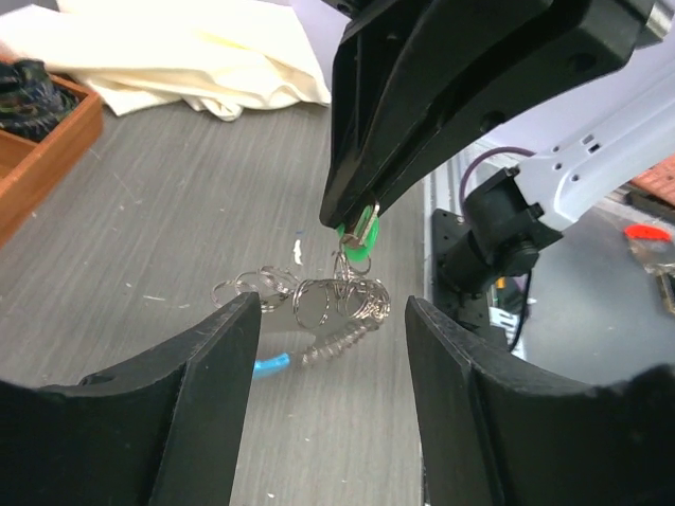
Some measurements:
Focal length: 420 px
Quick one: depth of the spot at (x=215, y=374)?
Answer:
About 9.5 cm
Does the spot at (x=122, y=256) fall at a range of less than 90 cm from the camera?
Answer:
Yep
The spot at (x=632, y=203) further away than the spot at (x=102, y=365)?
Answer:
Yep
Which is nearer to us in this shot, the spot at (x=493, y=232) or the spot at (x=170, y=85)?
Answer:
The spot at (x=493, y=232)
